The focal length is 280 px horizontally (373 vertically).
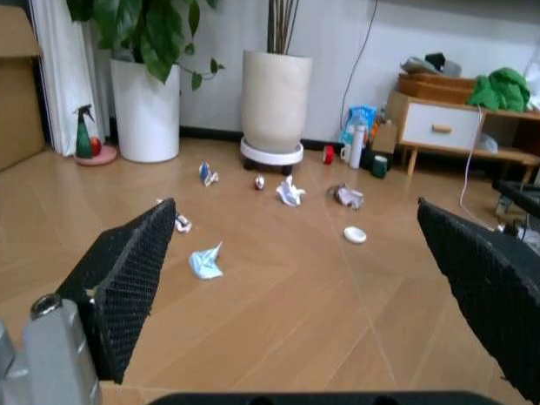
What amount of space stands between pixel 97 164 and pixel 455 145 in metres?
2.122

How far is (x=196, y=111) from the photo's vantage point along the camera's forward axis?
6.546 feet

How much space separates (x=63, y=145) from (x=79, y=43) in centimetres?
41.3

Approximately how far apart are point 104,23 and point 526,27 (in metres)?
2.561

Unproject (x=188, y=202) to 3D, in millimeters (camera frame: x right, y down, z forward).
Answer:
(-370, 0, 1266)

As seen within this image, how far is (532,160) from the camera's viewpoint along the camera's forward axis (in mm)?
1769

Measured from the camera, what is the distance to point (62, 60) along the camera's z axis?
138.9 centimetres

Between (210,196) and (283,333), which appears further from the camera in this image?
(210,196)

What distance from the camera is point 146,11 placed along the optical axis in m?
1.353

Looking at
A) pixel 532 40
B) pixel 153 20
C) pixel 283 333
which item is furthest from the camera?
pixel 532 40

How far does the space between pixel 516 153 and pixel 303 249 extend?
1683 mm

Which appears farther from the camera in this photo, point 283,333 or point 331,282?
point 331,282

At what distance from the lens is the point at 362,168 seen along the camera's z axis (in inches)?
73.95

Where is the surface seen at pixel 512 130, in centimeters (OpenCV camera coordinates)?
(177.5, -39.5, 203.3)

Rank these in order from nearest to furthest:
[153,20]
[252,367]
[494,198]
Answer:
[252,367], [153,20], [494,198]

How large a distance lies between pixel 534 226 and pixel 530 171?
2.384ft

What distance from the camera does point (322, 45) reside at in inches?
74.72

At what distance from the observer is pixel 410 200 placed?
155.1 cm

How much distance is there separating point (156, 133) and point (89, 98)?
1.268 feet

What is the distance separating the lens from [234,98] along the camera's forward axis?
197.7 centimetres

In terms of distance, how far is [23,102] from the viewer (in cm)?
136.7

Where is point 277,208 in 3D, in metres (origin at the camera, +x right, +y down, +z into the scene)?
(0.038, 0.021, 1.309)

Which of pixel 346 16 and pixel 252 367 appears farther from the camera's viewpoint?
pixel 346 16
